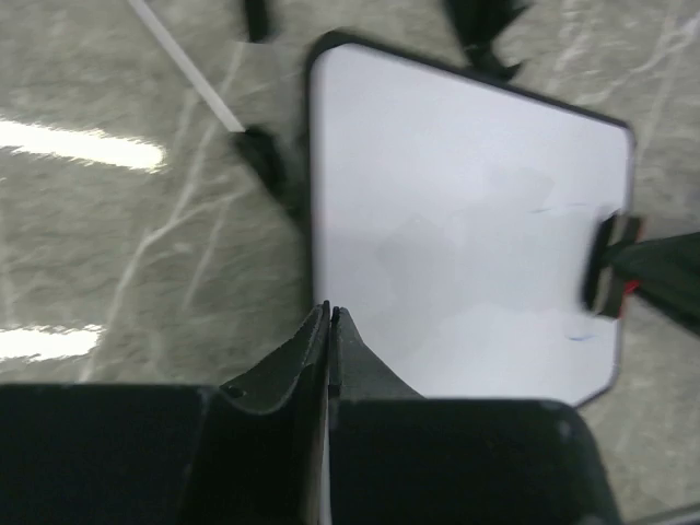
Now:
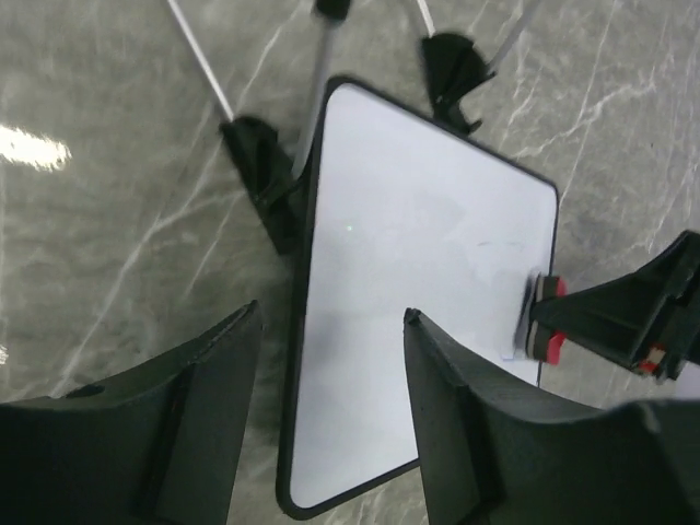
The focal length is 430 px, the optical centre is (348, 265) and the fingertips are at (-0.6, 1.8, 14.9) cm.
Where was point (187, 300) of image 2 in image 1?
[188, 308]
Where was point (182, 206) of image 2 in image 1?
[171, 217]
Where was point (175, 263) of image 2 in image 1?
[171, 273]
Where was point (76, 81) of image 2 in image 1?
[48, 109]
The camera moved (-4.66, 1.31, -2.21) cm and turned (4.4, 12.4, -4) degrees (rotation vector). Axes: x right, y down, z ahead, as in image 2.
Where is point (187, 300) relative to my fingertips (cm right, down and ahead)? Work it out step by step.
Match in image 1: (188, 308)
Lens distortion: small
Without the rotation = (188, 308) rotated by (-4.4, -12.4, 4) degrees = (64, 333)
Disparity in x = 64 - 187 = -123 px
Pixels from centre = 64 - 348 = -284 px
Depth = (focal length * move right - pixels from centre * move ahead) / disparity = (430 * (-4.66) - (-284) * (-2.21)) / (-123) = (-2003.8 - 627.64) / (-123) = -2631.44 / (-123) = 21.4 cm
Right of the camera = (x - centre x) * depth / focal length = (187 - 348) * 21.4 / 430 = -8.0 cm
Down from the camera = (y - centre y) * depth / focal length = (300 - 265) * 21.4 / 430 = 1.7 cm
Offset = (right, down, depth) - fingertips = (-8.0, 1.7, 21.4) - (-0.6, 1.8, 14.9) = (-7.4, -0.1, 6.5) cm
Would the fingertips close on that exact spot? no
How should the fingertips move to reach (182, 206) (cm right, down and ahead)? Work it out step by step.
Match in image 1: (171, 217)
Lens distortion: small
Without the rotation = (171, 217) rotated by (-4.4, -12.4, 4) degrees = (55, 229)
Disparity in x = 55 - 182 = -127 px
Pixels from centre = 55 - 348 = -293 px
Depth = (focal length * move right - pixels from centre * move ahead) / disparity = (430 * (-4.66) - (-293) * (-2.21)) / (-127) = (-2003.8 - 647.53) / (-127) = -2651.33 / (-127) = 20.9 cm
Right of the camera = (x - centre x) * depth / focal length = (182 - 348) * 20.9 / 430 = -8.1 cm
Down from the camera = (y - centre y) * depth / focal length = (206 - 265) * 20.9 / 430 = -2.9 cm
Offset = (right, down, depth) - fingertips = (-8.1, -2.9, 20.9) - (-0.6, 1.8, 14.9) = (-7.5, -4.7, 6.0) cm
Would the fingertips close on that exact spot? no
